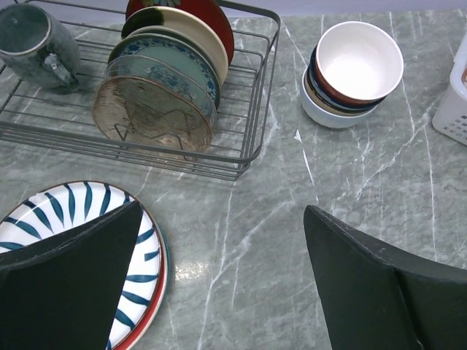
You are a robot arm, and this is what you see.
Input: I'm aiming for the navy-striped plate located at (66,205): left or right from here?
Output: Left.
Input: Which way must you shift to be aligned with the plastic bin located at (449,119): left or right?
Output: Right.
Input: Left or right of the claw is the light blue mug located at (39,50)?
Output: Left.
Input: Approach-axis distance from fingertips to the plastic bin located at (449,119), please. Give it in inches. No need to be exact.
Output: Approximately 10 inches.
Input: How far is the red plate located at (206,10) from where the fingertips are? Give it in inches. No need to be exact.
Output: Approximately 12 inches.
